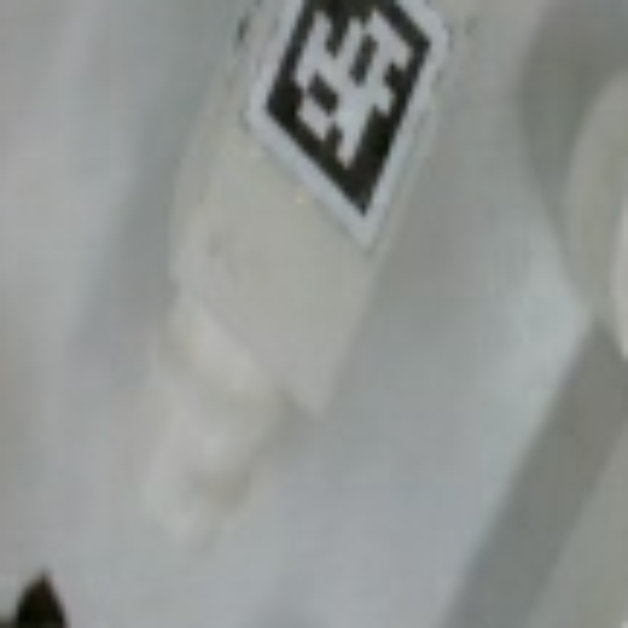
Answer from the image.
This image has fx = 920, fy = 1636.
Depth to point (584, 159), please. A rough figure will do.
About 18 cm from the camera.

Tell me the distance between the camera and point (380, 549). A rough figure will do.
20 cm, roughly.

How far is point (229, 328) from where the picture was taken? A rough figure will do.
Point (229, 328) sits about 16 cm away.

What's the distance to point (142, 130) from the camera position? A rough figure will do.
Somewhere near 18 cm.

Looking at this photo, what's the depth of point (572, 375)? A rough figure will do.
Around 20 cm.

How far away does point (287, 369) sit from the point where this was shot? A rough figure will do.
It's 16 cm away.

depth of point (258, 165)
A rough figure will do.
Approximately 15 cm.

